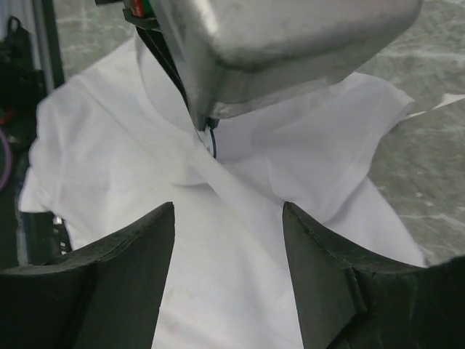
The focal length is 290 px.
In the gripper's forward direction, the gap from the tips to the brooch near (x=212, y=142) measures seven centimetres.
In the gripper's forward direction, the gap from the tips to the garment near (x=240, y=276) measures two centimetres.
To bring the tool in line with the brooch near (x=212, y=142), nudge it left.
